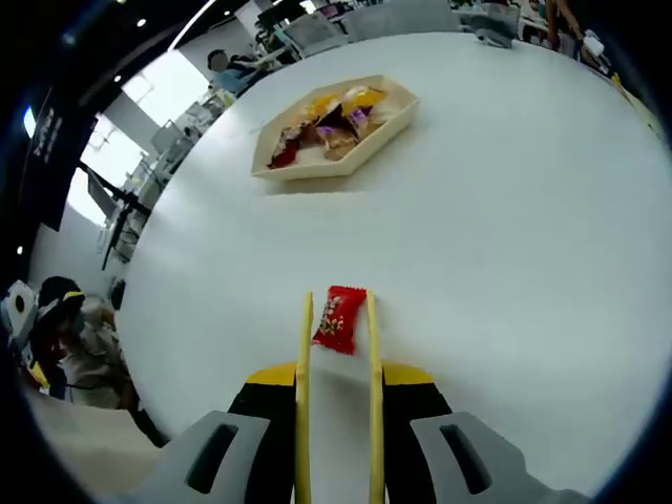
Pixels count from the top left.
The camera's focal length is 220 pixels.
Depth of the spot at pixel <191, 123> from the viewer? Approximately 126.4 in.
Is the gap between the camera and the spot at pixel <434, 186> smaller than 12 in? yes
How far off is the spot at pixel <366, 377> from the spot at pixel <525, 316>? Estimated: 4.2 in.
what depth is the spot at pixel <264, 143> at 10.1 in.
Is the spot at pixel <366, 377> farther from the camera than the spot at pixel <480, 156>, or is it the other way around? It would be the spot at pixel <480, 156>.
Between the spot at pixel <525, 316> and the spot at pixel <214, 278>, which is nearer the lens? The spot at pixel <525, 316>, I think.
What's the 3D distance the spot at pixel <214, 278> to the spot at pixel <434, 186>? Close to 9.3 in.
